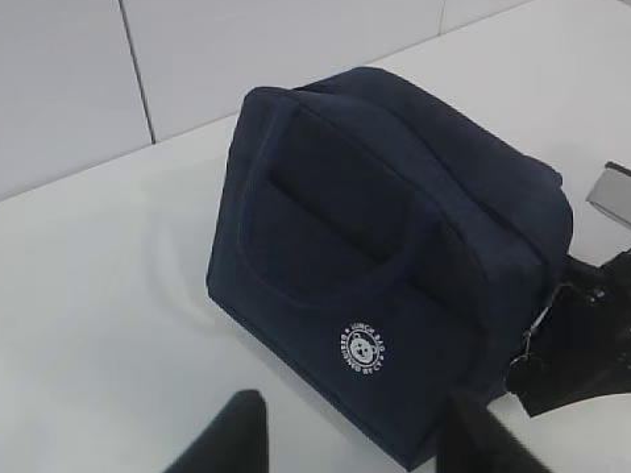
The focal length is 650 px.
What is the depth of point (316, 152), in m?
0.39
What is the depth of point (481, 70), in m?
0.79
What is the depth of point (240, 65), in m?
0.68
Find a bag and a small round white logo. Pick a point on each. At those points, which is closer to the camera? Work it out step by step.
Bag: pixel (389, 249), depth: about 37.5 cm
Small round white logo: pixel (362, 348), depth: about 41.6 cm
Comparison: 37.5 < 41.6
Answer: bag
